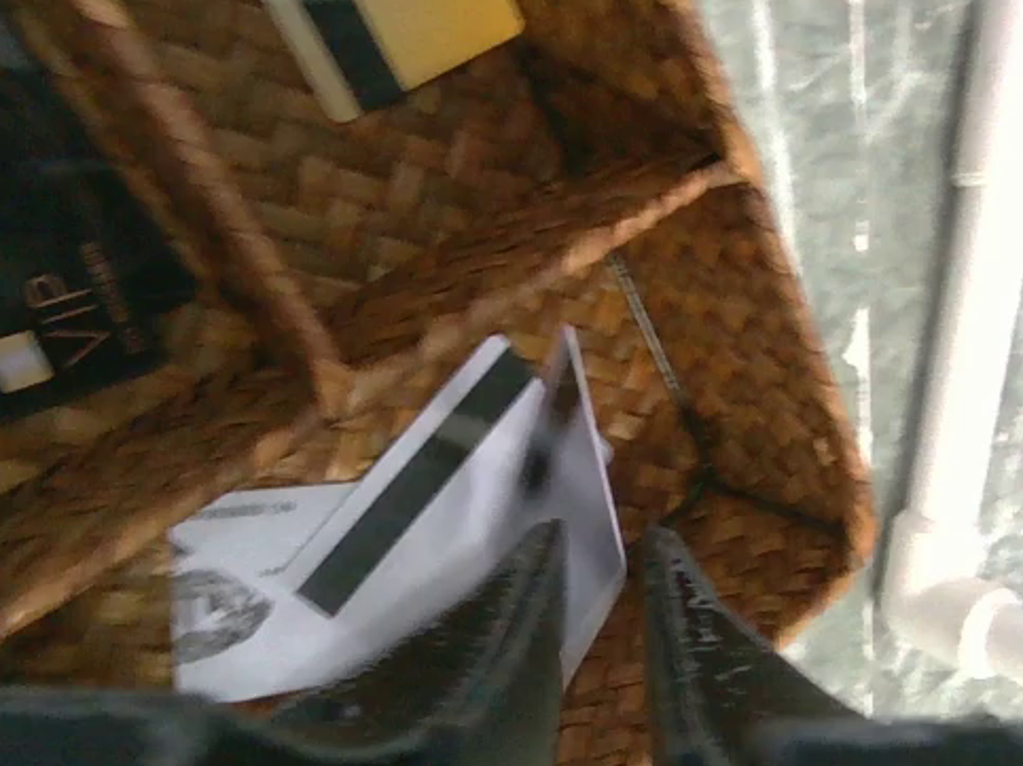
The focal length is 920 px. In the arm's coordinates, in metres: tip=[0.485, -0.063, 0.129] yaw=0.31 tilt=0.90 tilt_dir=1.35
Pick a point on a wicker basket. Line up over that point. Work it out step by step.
Wicker basket: at (483, 166)
Spot straight below the gripper: (398, 449)
Error right in the image ≈ 0.023 m
Error up in the image ≈ 0.073 m
Image right, in the arm's axes = (cos(yaw), sin(yaw)) = (cos(0.31), sin(0.31)) = (0.952, 0.305)
Image up, in the arm's axes = (-sin(yaw), cos(yaw)) = (-0.305, 0.952)
Move = error right * image right + error up * image up = 0.023 * (0.952, 0.305) + 0.073 * (-0.305, 0.952) = (0.000, 0.077) m
New position = tip + move = (0.485, -0.063) + (0.000, 0.077) = (0.485, 0.014) m
Length of the move = sqrt(0.000^2 + 0.077^2) = 0.077 m
Lined up before the move (within 0.02 m)? 0.077 >= 0.02, so no
